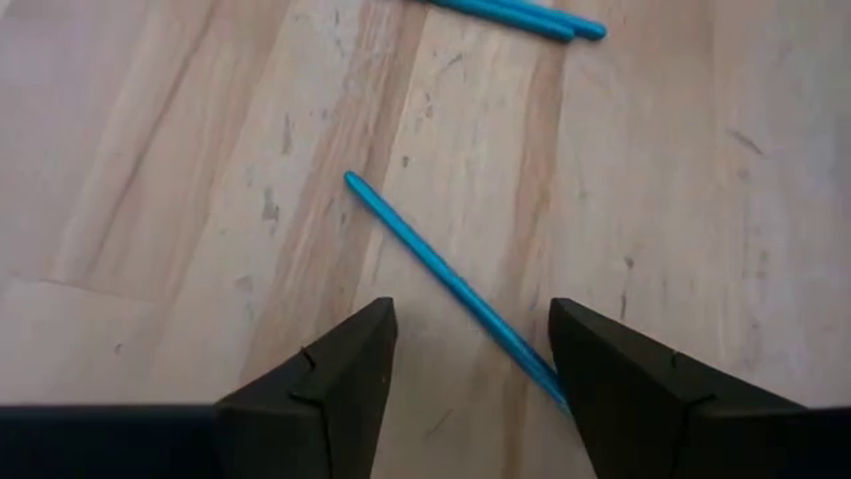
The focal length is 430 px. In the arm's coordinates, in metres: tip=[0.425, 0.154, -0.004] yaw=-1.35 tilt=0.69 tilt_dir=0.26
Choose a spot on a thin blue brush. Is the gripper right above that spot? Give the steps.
Thin blue brush: pixel (439, 272)
Going straight down, the gripper lands at: (469, 314)
Error right in the image ≈ -0.007 m
Error up in the image ≈ 0.011 m
Image right, in the arm's axes = (cos(yaw), sin(yaw)) = (cos(-1.35), sin(-1.35)) = (0.219, -0.976)
Image up, in the arm's axes = (-sin(yaw), cos(yaw)) = (0.976, 0.219)
Move = error right × image right + error up × image up = -0.007 × (0.219, -0.976) + 0.011 × (0.976, 0.219) = (0.009, 0.009) m
Goal = tip + move = (0.425, 0.154) + (0.009, 0.009) = (0.434, 0.163) m
Length of the move = √(0.009² + 0.009²) = 0.013 m
Lined up (within 0.02 m)? 0.013 < 0.02, so yes
